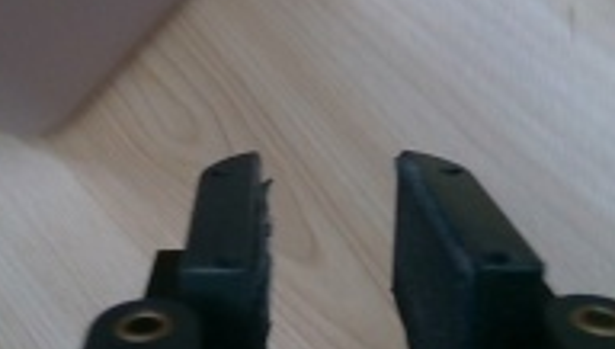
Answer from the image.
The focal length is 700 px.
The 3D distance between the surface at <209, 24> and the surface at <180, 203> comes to 57 mm.
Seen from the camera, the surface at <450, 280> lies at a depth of 79 mm.
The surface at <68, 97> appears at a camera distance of 203 mm.
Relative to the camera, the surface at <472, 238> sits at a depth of 79 mm.
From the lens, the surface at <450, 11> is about 208 mm away.
